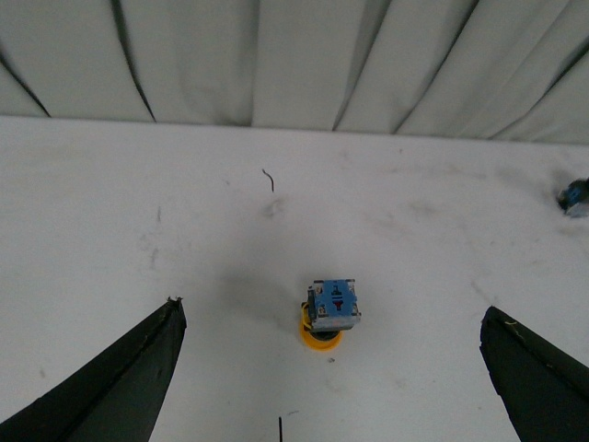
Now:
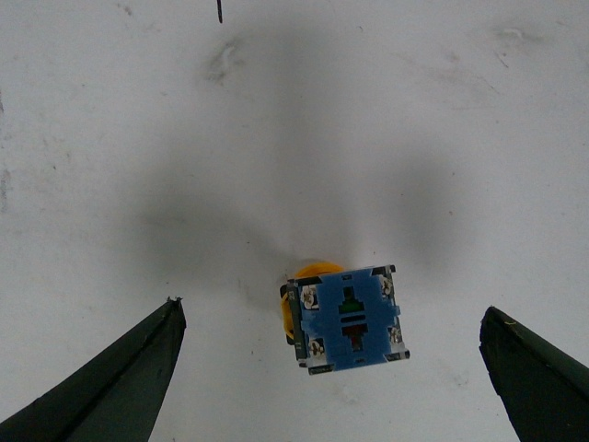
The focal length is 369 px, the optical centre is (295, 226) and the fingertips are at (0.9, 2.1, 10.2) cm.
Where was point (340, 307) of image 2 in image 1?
[332, 292]
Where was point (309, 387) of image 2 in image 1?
[311, 378]
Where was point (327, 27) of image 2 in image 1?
[326, 197]
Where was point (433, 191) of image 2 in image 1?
[381, 279]
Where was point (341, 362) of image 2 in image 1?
[332, 313]
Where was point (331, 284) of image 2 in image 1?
[328, 283]
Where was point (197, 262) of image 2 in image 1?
[251, 304]
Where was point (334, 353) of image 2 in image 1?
[329, 310]
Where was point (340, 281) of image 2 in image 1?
[332, 282]
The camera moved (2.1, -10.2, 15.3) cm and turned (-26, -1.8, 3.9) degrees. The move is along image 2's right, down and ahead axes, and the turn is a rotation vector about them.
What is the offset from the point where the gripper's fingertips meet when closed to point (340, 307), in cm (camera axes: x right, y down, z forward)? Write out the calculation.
In image 1: (332, 292)
Lens distortion: small
Without the rotation = (332, 292) rotated by (26, 1.8, -3.9) degrees = (344, 118)
Parallax in y = 118 - 307 = -189 px
Pixels from centre = 118 - 226 = -108 px
Depth = (focal length * move down - pixels from centre * move ahead) / parallax = (369 * (-10.2) - (-108) * 15.3) / (-189) = (-3763.8 - (-1652.4)) / (-189) = -2111.4 / (-189) = 11.2 cm
Right of the camera = (x - centre x) * depth / focal length = (340 - 295) * 11.2 / 369 = 1.4 cm
Down from the camera = (y - centre y) * depth / focal length = (307 - 226) * 11.2 / 369 = 2.5 cm
From the fingertips = (right, down, depth) - fingertips = (1.4, 2.5, 11.2) - (0.9, 2.1, 10.2) = (0.5, 0.4, 1.0) cm
Between the fingers? maybe
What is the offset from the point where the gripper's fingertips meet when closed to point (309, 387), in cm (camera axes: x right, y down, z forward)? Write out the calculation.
In image 1: (311, 378)
Lens distortion: small
Without the rotation = (311, 378) rotated by (26, 1.8, -3.9) degrees = (325, 201)
Parallax in y = 201 - 387 = -186 px
Pixels from centre = 201 - 226 = -25 px
Depth = (focal length * move down - pixels from centre * move ahead) / parallax = (369 * (-10.2) - (-25) * 15.3) / (-186) = (-3763.8 - (-382.5)) / (-186) = -3381.3 / (-186) = 18.2 cm
Right of the camera = (x - centre x) * depth / focal length = (309 - 295) * 18.2 / 369 = 0.7 cm
Down from the camera = (y - centre y) * depth / focal length = (387 - 226) * 18.2 / 369 = 7.9 cm
From the fingertips = (right, down, depth) - fingertips = (0.7, 7.9, 18.2) - (0.9, 2.1, 10.2) = (-0.2, 5.8, 8.0) cm
Between the fingers? no
